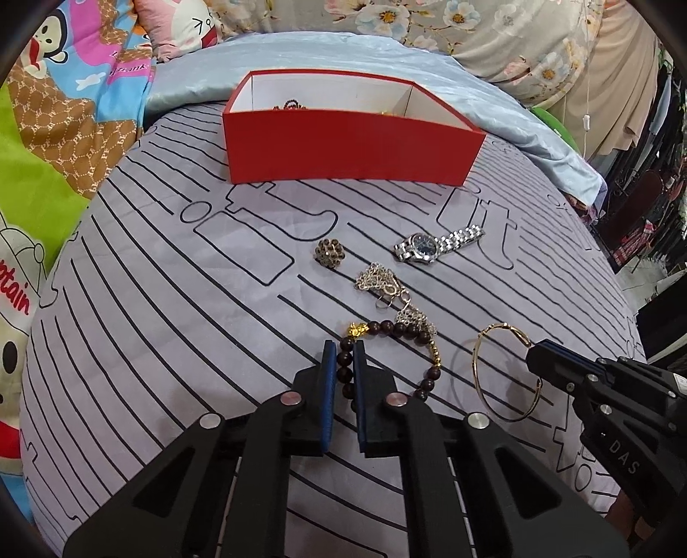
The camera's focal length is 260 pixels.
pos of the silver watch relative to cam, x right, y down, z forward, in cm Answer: (6.1, -2.3, 18.1)
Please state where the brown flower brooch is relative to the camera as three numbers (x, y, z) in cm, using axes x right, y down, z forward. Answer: (-0.8, -1.6, 16.1)
